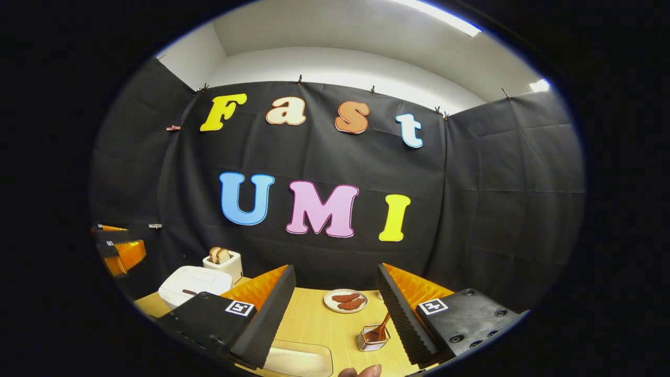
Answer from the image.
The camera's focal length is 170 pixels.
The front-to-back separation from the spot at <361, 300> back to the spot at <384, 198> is 30.3cm.
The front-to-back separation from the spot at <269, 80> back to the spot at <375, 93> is 15.9cm.
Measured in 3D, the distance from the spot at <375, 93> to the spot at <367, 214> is 97.8cm.
